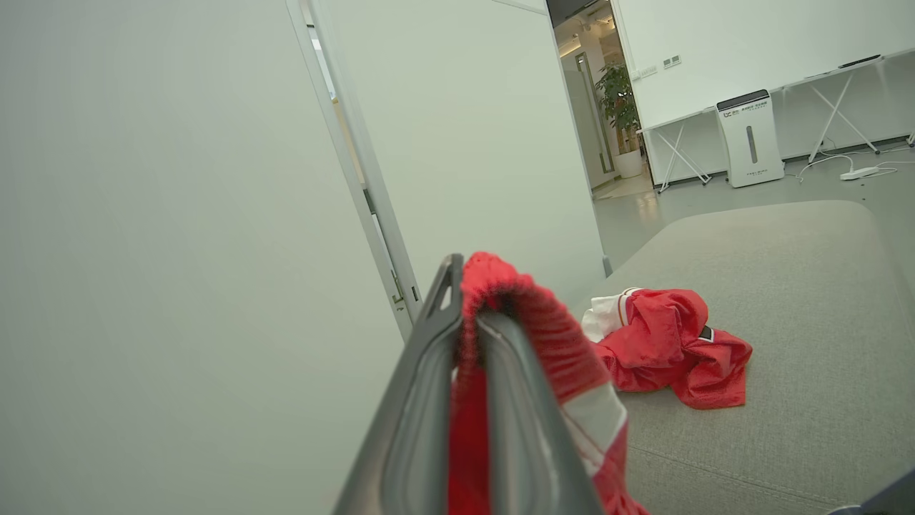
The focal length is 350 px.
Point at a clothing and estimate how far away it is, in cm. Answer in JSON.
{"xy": [659, 347], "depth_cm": 40.4}
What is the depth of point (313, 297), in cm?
65.5
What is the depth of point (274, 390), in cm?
59.5
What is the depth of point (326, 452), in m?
0.64
